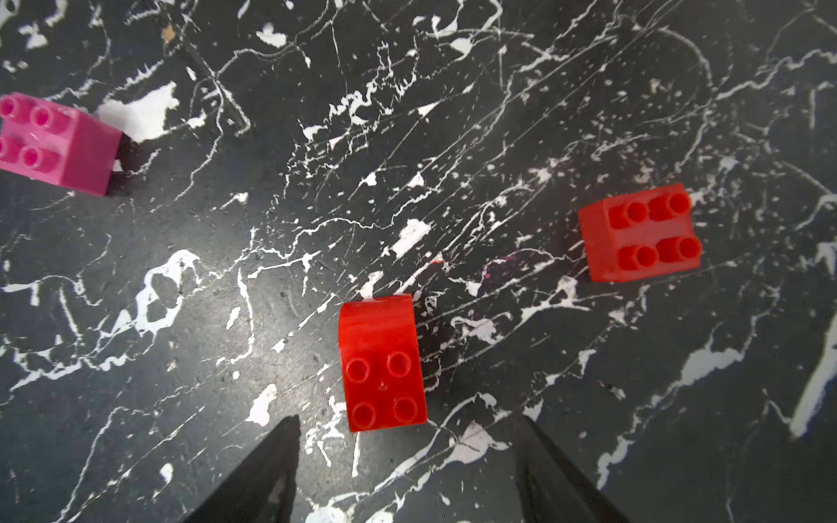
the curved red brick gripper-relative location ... 0.9 centimeters to the left; 1.7 centimeters up; 1.0 centimeters forward
